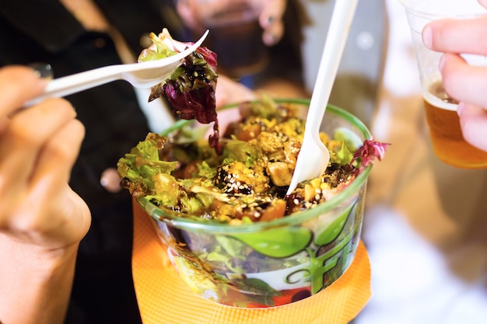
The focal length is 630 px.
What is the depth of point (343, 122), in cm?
46.8
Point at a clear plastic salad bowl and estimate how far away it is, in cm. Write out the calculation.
Location: (270, 244)
Edge pixels: (181, 276), (363, 207)
Apparent size = √((363 - 181)² + (276 - 207)²) = 195 px
True size ≈ 12.2 cm
Depth = focal length × true size / apparent size = 630 × 12.2 / 195 = 39.4 cm
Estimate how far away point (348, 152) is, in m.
0.442
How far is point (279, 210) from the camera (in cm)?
38.6
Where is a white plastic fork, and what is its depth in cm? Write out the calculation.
Location: (118, 72)
Edge pixels: (25, 105), (204, 40)
Apparent size = √((204 - 25)² + (105 - 40)²) = 190 px
True size ≈ 11.8 cm
Depth = focal length × true size / apparent size = 630 × 11.8 / 190 = 39.1 cm
